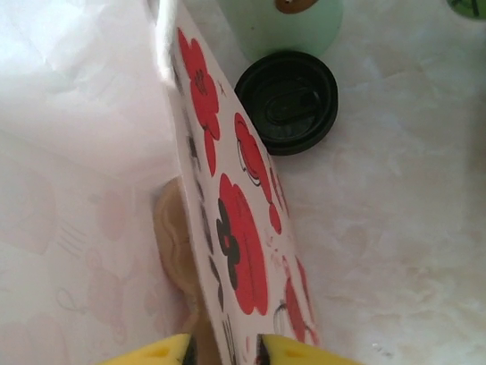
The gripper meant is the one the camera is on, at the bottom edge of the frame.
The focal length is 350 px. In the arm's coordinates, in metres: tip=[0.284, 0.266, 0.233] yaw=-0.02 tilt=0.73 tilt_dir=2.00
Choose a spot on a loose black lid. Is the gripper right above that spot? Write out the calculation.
Loose black lid: at (287, 101)
Spot straight below the gripper: (319, 307)
Gap right in the picture ≈ -0.017 m
Gap up in the picture ≈ 0.181 m
Picture right, in the arm's axes = (cos(yaw), sin(yaw)) = (cos(-0.02), sin(-0.02)) = (1.000, -0.020)
Picture up, in the arm's axes = (-sin(yaw), cos(yaw)) = (0.020, 1.000)
Move = gap right · picture right + gap up · picture up = -0.017 · (1.000, -0.020) + 0.181 · (0.020, 1.000) = (-0.013, 0.181) m
Goal = tip + move = (0.284, 0.266) + (-0.013, 0.181) = (0.271, 0.447) m
Length of the move = √((-0.013)² + 0.181²) = 0.181 m
Lined up (within 0.02 m)? 0.181 ≥ 0.02, so no
